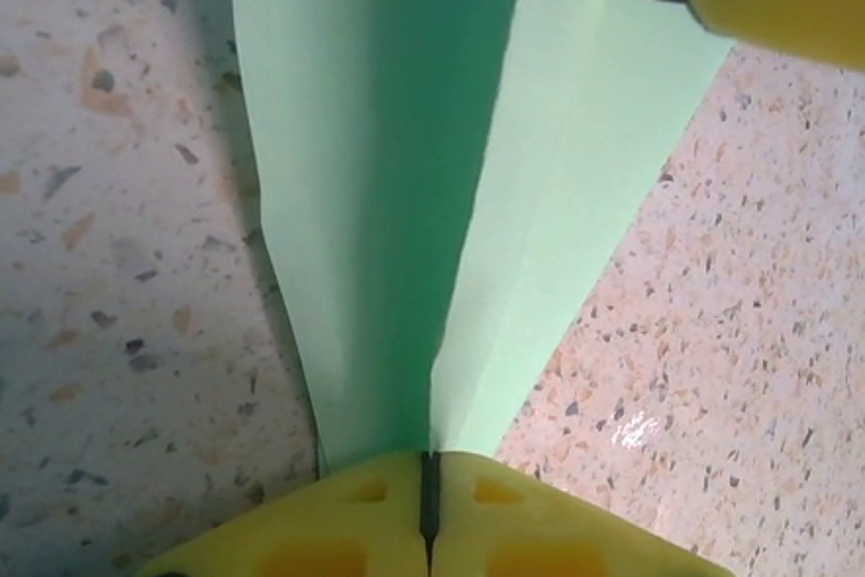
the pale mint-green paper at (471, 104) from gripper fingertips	1.9 in
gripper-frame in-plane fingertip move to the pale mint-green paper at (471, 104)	right 0.2 in, then up 1.7 in
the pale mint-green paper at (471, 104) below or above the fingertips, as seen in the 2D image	above
